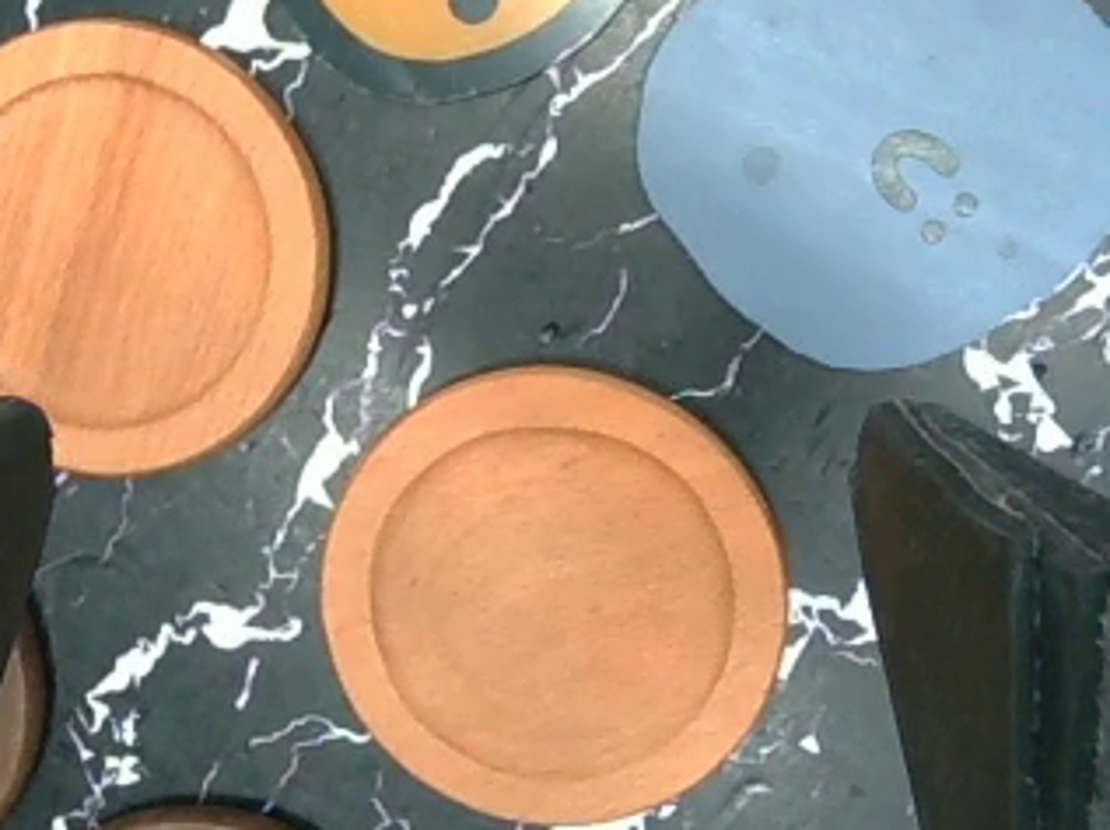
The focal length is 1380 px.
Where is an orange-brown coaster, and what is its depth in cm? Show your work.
Pixel: (558, 569)
Opposite edges: (323, 595), (782, 595)
Size in the image = 782 - 323 = 459 px
Physical size ≈ 8.8 cm
Depth = focal length × physical size / size in the image = 1380 × 8.8 / 459 = 26.5 cm
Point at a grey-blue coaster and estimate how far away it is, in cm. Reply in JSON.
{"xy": [891, 131], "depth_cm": 25.3}
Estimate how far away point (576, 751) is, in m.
0.265
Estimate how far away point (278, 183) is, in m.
0.263
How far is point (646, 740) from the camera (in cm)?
26.3
